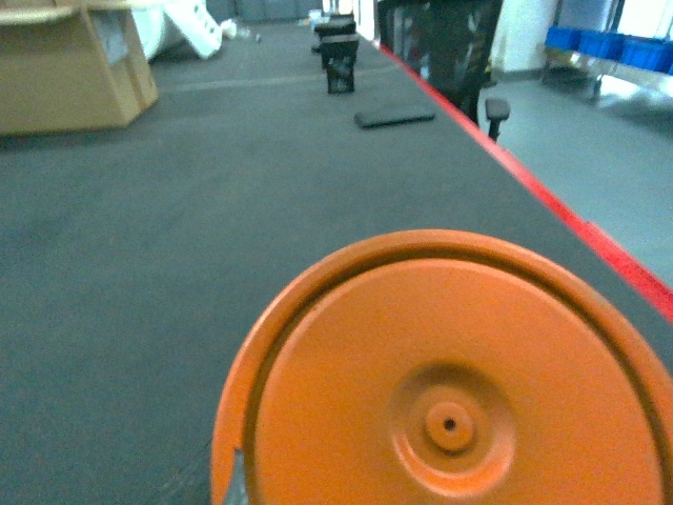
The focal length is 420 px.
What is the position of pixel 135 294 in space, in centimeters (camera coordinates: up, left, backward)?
(-3.8, 24.6, -49.7)

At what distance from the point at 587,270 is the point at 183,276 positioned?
1.567 feet

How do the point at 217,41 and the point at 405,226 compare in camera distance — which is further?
the point at 217,41

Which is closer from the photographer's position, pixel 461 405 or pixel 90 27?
pixel 461 405

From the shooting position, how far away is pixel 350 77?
1138mm

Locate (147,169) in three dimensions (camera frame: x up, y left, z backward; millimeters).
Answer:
(177, 375, -806)

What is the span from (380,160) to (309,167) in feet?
0.430

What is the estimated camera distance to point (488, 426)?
0.336 ft

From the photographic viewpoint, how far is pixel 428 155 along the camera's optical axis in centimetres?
79.2

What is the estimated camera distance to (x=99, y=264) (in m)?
0.553

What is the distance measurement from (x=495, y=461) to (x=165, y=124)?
1.116 metres

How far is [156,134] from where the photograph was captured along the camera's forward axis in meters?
0.977

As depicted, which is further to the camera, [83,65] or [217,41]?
[217,41]

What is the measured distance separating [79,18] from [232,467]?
110.5 centimetres

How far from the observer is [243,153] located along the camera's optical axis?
85.3 cm

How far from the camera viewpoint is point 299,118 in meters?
1.017

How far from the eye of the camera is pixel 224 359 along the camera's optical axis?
15.99 inches

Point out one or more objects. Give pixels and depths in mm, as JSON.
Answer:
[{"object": "orange cap", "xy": [452, 390], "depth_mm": 106}]
